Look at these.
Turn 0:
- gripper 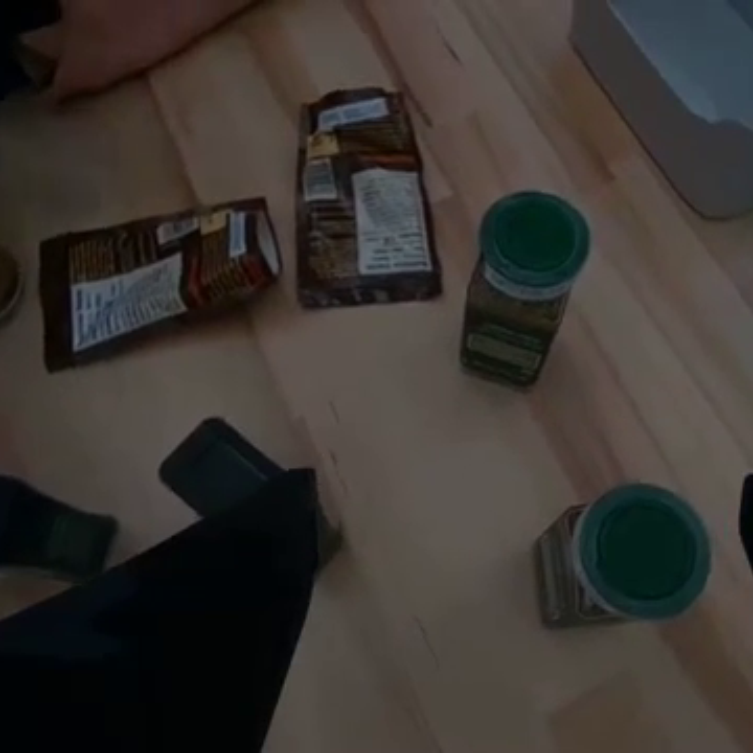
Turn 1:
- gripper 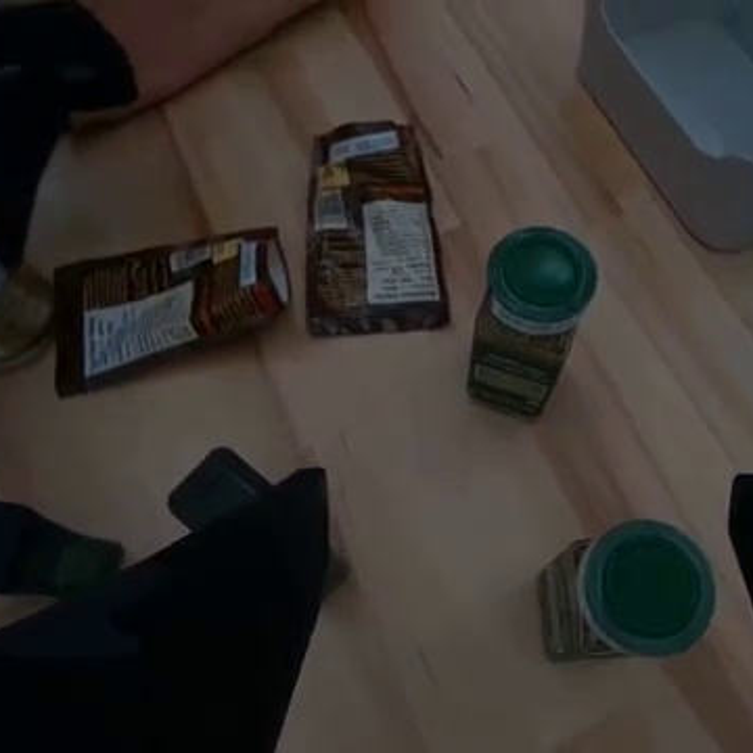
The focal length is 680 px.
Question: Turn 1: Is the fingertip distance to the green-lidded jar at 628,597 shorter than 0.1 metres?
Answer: no

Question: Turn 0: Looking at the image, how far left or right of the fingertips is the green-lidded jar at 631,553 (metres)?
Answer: right 0.040 metres

